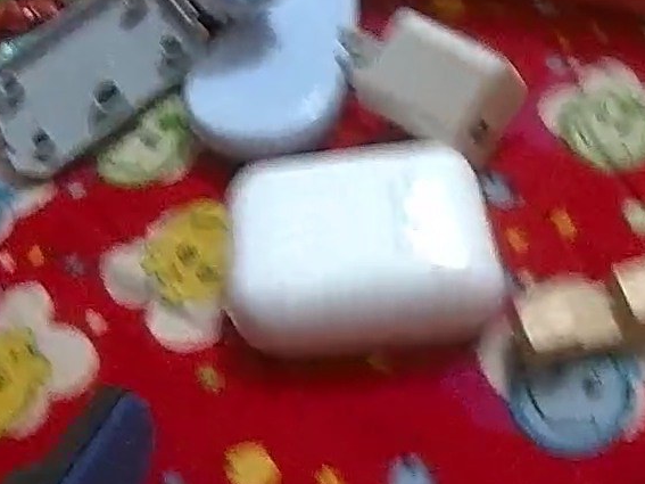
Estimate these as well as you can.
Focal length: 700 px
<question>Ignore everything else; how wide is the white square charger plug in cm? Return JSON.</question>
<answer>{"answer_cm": 2.6}</answer>
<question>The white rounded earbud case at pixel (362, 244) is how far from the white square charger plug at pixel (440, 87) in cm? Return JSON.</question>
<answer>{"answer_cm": 4.4}</answer>
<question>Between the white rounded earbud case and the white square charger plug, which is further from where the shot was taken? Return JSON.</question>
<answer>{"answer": "white square charger plug"}</answer>
